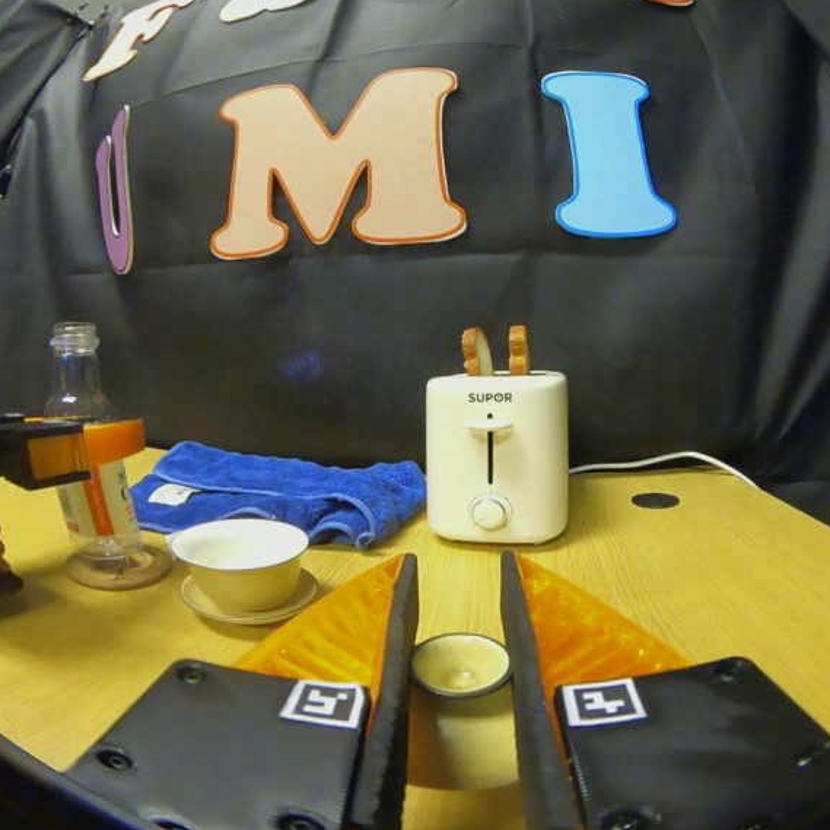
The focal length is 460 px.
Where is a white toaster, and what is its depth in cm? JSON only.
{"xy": [493, 413], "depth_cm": 38.3}
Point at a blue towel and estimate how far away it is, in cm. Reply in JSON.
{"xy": [350, 508], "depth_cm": 40.7}
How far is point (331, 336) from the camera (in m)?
0.638
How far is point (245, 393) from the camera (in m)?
0.665
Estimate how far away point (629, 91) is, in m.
0.562
